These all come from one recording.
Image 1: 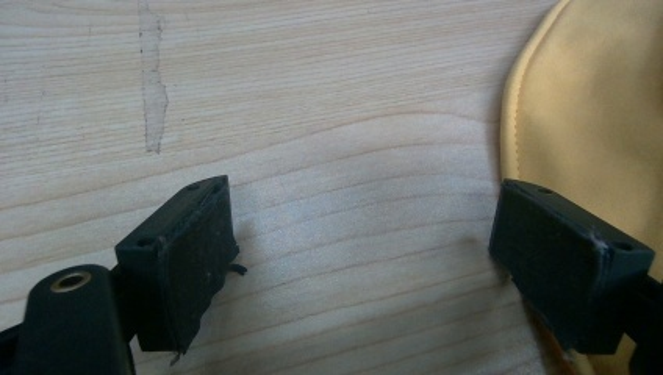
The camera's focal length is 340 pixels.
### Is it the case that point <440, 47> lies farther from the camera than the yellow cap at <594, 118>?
yes

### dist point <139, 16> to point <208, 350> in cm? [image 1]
14.7 centimetres

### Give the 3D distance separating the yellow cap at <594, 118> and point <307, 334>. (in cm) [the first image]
12.5 centimetres

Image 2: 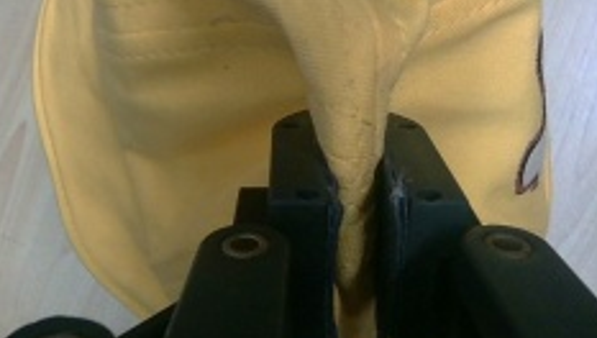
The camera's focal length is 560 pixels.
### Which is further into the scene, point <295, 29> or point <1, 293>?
point <1, 293>

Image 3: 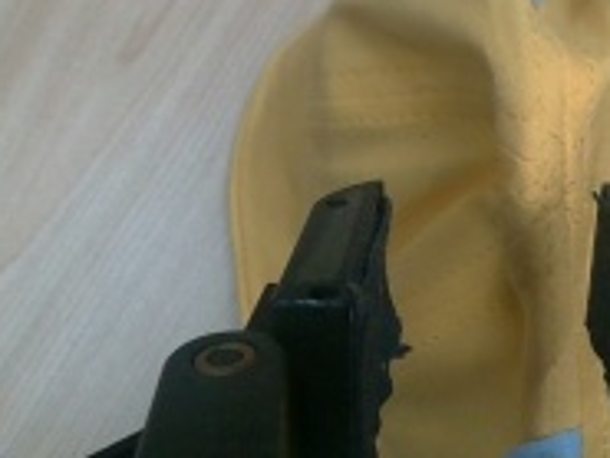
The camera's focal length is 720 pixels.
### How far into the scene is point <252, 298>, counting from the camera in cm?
24.8 centimetres

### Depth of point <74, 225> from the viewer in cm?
27.8 centimetres

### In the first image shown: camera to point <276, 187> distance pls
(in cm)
11.5 centimetres

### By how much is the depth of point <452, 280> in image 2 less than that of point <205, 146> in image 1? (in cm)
4.4 centimetres

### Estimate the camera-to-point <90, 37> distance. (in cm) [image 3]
28.0 centimetres

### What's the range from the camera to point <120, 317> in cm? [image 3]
27.3 centimetres

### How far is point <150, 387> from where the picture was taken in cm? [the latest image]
26.9 centimetres

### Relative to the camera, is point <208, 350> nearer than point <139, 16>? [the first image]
yes

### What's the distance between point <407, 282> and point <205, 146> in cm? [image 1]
8.3 centimetres

